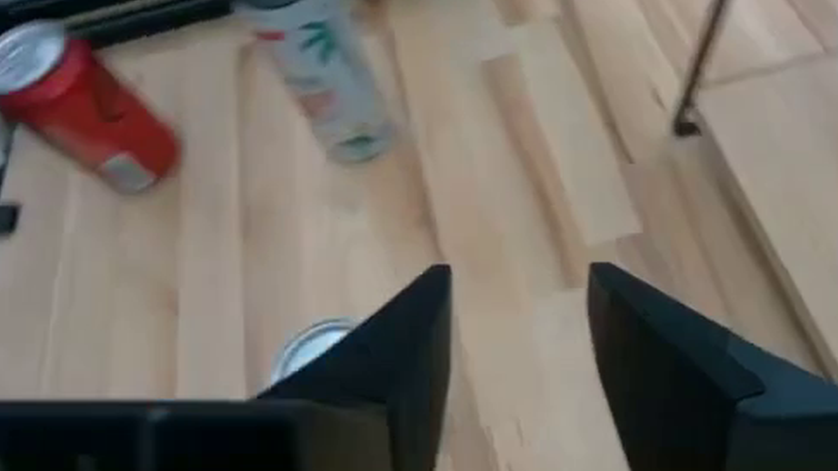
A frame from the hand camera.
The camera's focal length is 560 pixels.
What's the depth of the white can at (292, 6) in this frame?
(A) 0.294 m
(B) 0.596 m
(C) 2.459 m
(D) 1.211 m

A

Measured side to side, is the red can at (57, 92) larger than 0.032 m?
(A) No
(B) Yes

B

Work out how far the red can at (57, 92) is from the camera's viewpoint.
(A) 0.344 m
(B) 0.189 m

A

